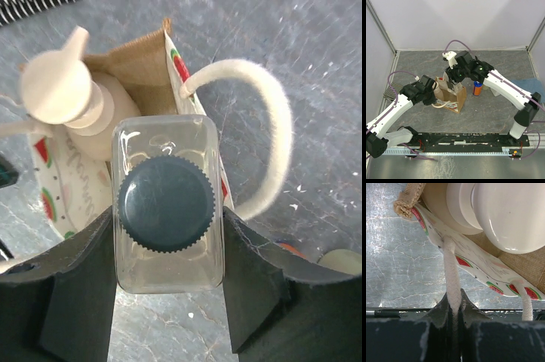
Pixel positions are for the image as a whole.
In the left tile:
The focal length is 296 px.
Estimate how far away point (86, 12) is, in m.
0.39
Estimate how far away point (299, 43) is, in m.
0.38
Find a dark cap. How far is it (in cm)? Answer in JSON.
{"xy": [167, 204], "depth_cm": 11.4}
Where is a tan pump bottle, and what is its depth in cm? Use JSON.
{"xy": [60, 84], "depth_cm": 18.9}
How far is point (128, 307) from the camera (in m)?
0.41
